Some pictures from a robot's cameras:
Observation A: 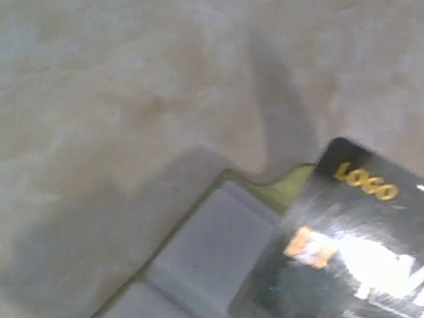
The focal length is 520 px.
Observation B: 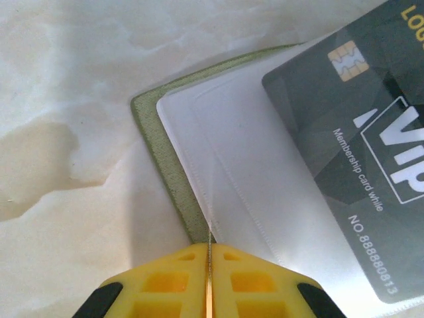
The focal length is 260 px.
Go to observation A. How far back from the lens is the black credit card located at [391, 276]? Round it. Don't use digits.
Thirteen centimetres.
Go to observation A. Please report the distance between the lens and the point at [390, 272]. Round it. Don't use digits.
Twelve centimetres.
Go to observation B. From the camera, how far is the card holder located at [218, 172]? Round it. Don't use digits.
Ten centimetres.
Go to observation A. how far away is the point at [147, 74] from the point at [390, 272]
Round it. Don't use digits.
Twenty-five centimetres.
